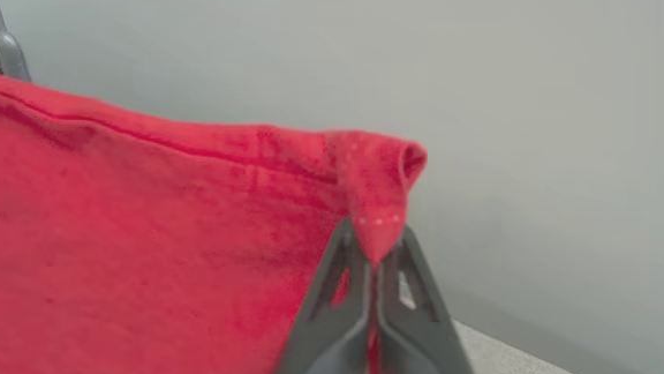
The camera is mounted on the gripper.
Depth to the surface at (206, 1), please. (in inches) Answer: about 23.3 inches
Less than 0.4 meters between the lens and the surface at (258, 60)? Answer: no
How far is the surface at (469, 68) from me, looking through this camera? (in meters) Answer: about 0.480 meters
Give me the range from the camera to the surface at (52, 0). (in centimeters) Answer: about 74.3 centimeters
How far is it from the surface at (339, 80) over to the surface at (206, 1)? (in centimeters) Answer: about 16.5 centimeters
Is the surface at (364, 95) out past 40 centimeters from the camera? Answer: yes
